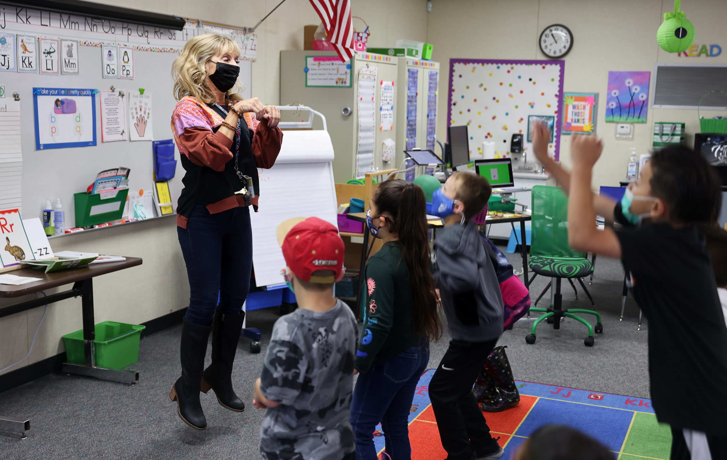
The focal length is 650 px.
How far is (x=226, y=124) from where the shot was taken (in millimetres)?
2410

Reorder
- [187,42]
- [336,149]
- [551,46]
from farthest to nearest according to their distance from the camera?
1. [551,46]
2. [336,149]
3. [187,42]

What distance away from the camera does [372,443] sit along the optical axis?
2.00 metres

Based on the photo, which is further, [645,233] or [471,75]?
[471,75]

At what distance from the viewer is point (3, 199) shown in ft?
10.1

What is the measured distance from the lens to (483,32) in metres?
7.43

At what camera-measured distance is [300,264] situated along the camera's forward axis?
150 cm

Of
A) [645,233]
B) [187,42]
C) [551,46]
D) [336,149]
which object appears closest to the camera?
[645,233]

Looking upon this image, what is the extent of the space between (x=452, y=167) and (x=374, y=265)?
4044 millimetres

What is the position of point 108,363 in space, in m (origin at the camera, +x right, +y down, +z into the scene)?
(-1.35, 0.71, 3.44)

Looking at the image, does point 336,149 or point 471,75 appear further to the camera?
point 471,75

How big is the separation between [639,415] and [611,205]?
1917 millimetres

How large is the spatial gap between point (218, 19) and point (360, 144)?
4.49 ft

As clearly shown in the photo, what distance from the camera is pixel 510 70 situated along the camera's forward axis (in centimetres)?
735

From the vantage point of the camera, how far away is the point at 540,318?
422 centimetres

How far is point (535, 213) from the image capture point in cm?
447

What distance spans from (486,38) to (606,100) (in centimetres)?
150

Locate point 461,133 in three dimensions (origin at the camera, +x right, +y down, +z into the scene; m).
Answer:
(0.92, -0.90, 6.12)

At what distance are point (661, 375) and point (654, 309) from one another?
0.15m

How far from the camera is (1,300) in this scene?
3153mm

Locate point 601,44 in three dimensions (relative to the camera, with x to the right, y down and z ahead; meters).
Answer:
(2.56, -1.99, 7.00)

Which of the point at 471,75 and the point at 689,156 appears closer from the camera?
the point at 689,156

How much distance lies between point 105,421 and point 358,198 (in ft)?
7.31
